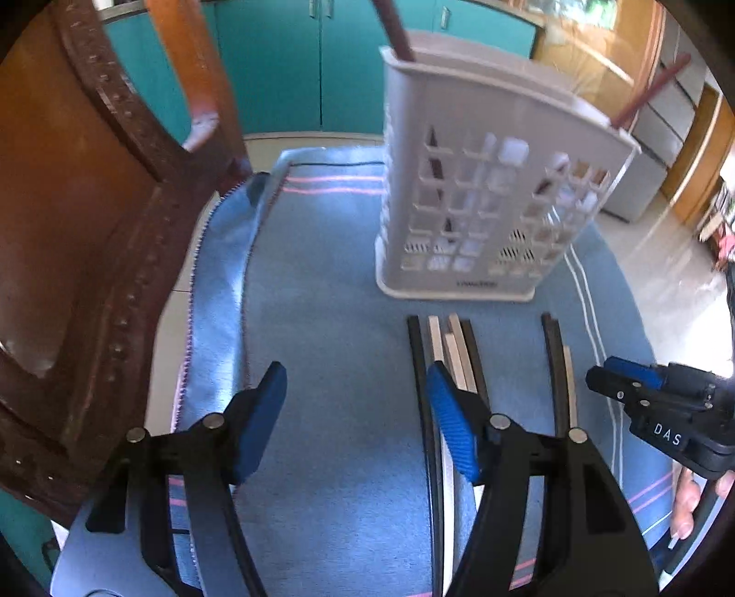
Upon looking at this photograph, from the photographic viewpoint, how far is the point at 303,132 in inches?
44.05

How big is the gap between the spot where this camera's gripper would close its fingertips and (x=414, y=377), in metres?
0.057

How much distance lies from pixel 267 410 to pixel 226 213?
0.195 metres

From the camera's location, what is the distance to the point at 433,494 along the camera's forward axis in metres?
0.128

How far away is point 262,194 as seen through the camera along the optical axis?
0.243 m

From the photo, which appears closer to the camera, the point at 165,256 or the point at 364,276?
the point at 165,256

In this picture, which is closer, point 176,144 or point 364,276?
point 176,144

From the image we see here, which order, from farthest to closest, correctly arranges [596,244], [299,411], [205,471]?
[596,244]
[299,411]
[205,471]

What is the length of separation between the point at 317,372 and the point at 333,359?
0.043 feet

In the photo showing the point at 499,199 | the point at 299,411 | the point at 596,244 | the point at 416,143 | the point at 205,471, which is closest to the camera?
the point at 205,471

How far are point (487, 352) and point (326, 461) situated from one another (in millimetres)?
127

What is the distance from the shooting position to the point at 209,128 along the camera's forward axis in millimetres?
174

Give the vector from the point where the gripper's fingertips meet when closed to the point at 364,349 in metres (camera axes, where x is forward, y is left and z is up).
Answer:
(0.047, -0.005, 0.001)

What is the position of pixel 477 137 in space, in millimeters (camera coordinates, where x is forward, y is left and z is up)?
(99, -51, 67)

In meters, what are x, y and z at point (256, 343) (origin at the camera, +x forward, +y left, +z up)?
(0.168, 0.063, -0.030)

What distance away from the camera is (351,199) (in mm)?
244

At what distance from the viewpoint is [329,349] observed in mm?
175

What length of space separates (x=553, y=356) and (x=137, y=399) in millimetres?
265

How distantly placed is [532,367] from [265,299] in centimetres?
19.7

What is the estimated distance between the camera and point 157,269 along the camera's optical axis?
0.403 ft

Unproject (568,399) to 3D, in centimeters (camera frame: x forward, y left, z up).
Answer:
(15.6, -15.8, -7.7)

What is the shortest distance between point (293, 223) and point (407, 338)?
0.417 feet

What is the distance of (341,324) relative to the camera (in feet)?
0.607

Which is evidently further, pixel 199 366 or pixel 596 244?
pixel 596 244

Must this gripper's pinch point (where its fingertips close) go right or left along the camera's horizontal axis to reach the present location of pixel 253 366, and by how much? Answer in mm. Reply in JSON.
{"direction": "left", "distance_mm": 62}

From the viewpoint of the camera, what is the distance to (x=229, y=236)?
0.720 feet

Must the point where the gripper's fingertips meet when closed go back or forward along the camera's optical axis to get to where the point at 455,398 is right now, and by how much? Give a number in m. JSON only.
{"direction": "back", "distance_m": 0.042}
